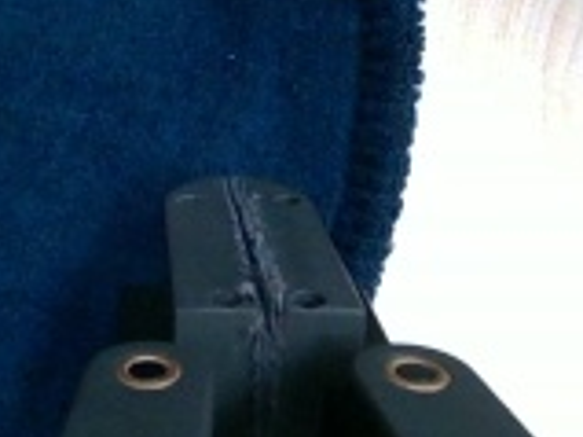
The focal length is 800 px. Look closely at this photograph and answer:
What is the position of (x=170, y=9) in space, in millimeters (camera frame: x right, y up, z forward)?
(-18, 30, 114)

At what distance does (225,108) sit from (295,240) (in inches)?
1.17

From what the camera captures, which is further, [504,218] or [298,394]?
[504,218]

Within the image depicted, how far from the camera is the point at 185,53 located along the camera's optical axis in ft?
0.366

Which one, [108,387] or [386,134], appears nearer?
[108,387]

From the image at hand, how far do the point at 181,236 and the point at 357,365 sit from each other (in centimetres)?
2.6

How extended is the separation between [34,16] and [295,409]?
0.208ft

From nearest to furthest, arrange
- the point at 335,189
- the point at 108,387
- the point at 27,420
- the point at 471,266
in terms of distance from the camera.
the point at 108,387, the point at 27,420, the point at 335,189, the point at 471,266

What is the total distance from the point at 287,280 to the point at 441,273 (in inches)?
2.22

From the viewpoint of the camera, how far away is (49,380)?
9.1 cm

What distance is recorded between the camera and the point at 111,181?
10.0 cm

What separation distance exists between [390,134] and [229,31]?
0.027 meters

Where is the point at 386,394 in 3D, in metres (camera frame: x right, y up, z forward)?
(0.008, -0.015, 0.070)

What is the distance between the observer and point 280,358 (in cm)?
7.9

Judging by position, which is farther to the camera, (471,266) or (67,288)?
(471,266)

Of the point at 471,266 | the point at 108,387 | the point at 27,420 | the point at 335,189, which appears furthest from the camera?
the point at 471,266

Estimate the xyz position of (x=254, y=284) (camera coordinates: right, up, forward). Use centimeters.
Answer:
(-0.4, -0.7, 8.2)

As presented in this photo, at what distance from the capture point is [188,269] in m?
0.083

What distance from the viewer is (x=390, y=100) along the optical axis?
0.119 metres

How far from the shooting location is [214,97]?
11.1cm

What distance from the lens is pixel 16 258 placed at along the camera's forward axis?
0.093m

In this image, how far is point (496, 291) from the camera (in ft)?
0.446

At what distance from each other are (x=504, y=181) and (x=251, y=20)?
0.175 feet
